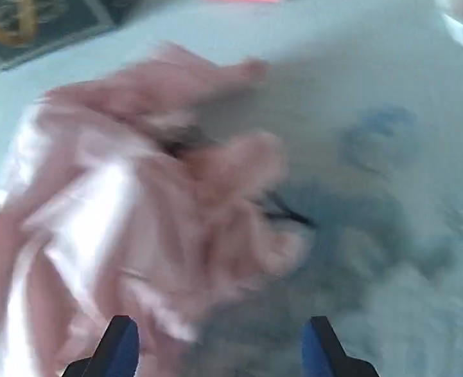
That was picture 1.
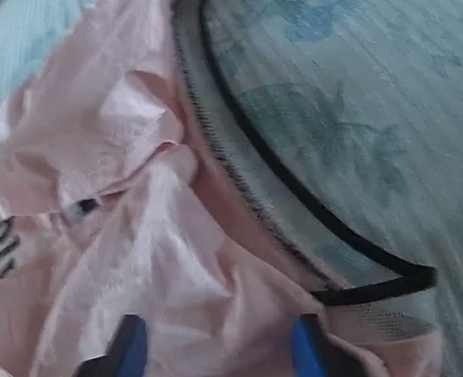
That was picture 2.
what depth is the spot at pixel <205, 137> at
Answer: Approx. 17.1 cm
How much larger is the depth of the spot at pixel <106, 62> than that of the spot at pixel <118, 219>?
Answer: Approx. 5.2 cm
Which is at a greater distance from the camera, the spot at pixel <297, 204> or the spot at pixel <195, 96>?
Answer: The spot at pixel <195, 96>
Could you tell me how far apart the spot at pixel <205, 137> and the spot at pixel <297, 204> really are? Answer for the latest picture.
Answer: Approx. 5.3 cm
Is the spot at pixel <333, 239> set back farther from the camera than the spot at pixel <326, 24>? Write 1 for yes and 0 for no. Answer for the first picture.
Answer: 0
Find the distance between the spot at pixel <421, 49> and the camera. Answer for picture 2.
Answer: Approx. 14.4 cm
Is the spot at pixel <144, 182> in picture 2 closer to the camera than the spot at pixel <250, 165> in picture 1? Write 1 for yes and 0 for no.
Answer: 1
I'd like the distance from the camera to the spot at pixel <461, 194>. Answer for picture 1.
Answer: Approx. 24.0 cm
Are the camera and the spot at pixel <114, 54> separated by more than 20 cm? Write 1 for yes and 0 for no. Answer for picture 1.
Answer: 1
